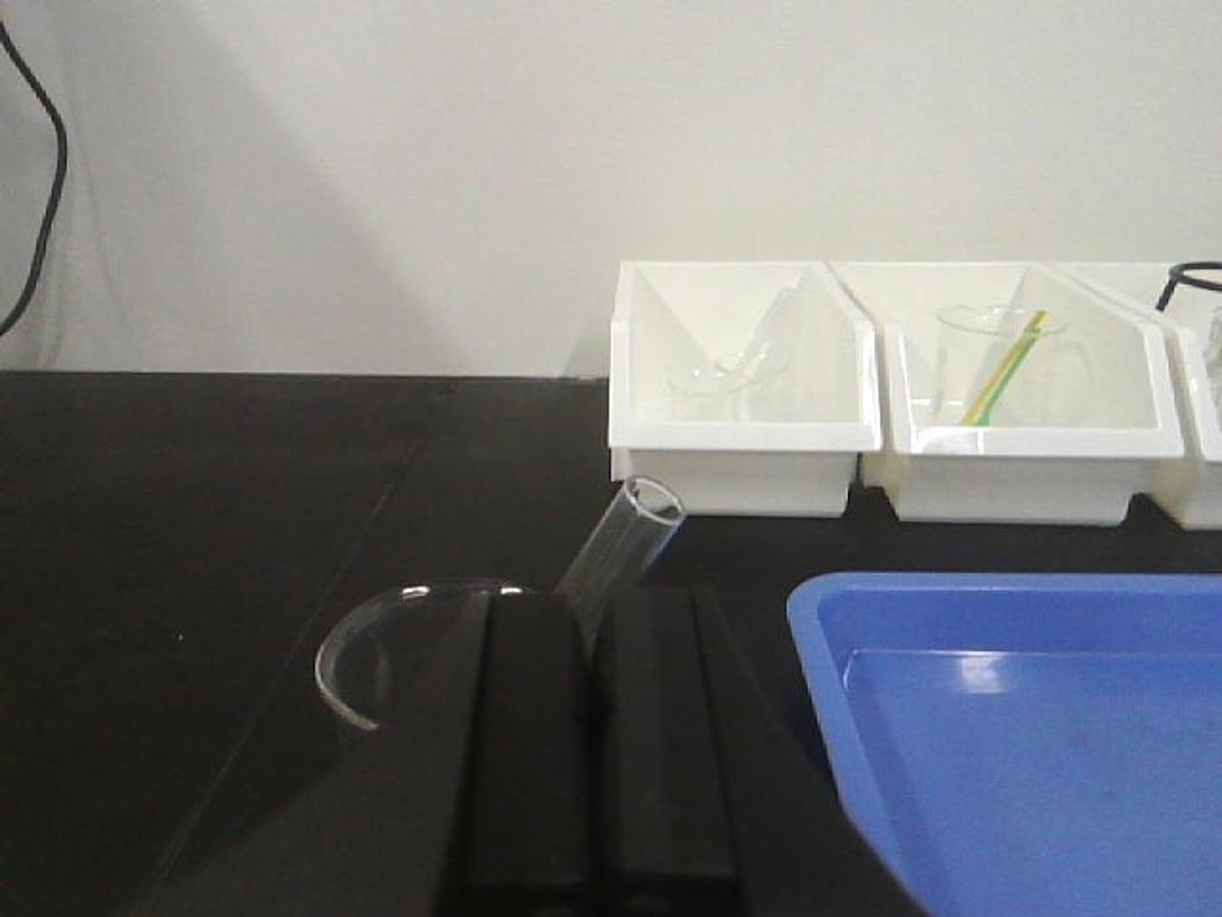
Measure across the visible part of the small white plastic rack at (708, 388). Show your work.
Real size ≈ 15.2 cm
Endpoints: (610, 388), (877, 388)
Size in the image = 877 - 610 = 267 px
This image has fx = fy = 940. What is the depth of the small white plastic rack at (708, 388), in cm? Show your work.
Distance from the camera = focal length * real size / size in the image = 940 * 15.2 / 267 = 53.5 cm
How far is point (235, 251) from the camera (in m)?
0.805
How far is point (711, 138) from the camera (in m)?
0.744
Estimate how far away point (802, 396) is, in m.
0.621
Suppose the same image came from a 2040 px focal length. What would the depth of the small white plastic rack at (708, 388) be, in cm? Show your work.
Distance from the camera = focal length * real size / size in the image = 2040 * 15.2 / 267 = 116.1 cm
